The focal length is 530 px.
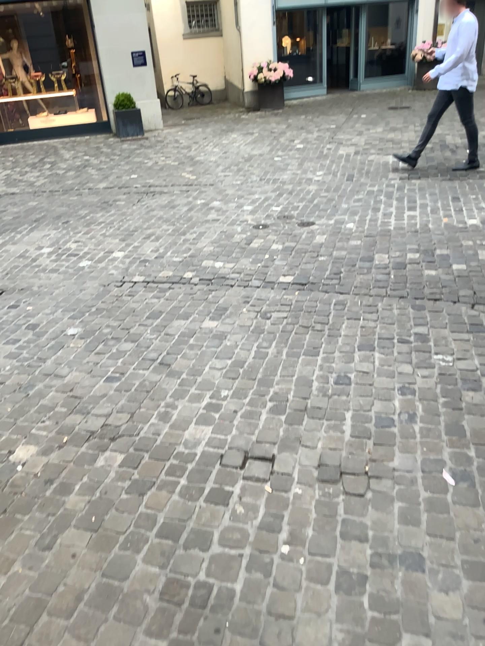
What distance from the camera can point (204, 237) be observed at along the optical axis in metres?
4.90

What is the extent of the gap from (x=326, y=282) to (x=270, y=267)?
1.70ft

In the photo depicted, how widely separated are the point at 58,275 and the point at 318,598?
3.51m

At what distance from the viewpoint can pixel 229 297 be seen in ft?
12.4

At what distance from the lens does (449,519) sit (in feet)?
6.19

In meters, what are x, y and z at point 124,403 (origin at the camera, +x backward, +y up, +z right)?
(-2.67, -0.44, -0.59)

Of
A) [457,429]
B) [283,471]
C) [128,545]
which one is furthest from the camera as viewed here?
[457,429]

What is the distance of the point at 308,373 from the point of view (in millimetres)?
2807

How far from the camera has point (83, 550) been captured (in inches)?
73.3

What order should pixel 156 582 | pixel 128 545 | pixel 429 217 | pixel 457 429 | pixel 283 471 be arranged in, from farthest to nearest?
1. pixel 429 217
2. pixel 457 429
3. pixel 283 471
4. pixel 128 545
5. pixel 156 582

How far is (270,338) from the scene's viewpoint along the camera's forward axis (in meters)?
3.19

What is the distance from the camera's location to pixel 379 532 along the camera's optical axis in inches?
73.3

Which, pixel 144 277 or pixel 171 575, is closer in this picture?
pixel 171 575

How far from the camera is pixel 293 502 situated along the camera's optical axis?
2.02m

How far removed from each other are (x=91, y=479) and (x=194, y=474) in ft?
1.40

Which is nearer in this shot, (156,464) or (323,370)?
(156,464)

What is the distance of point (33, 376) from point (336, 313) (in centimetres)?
186

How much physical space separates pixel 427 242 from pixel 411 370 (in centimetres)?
196

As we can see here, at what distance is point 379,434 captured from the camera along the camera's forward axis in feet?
7.64

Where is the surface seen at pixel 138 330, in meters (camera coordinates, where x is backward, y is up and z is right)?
(-3.40, -0.09, -0.65)

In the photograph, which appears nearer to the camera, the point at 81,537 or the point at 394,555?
the point at 394,555

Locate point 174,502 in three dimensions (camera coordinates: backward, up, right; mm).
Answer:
(-2057, -718, -258)

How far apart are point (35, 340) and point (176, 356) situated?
97 centimetres
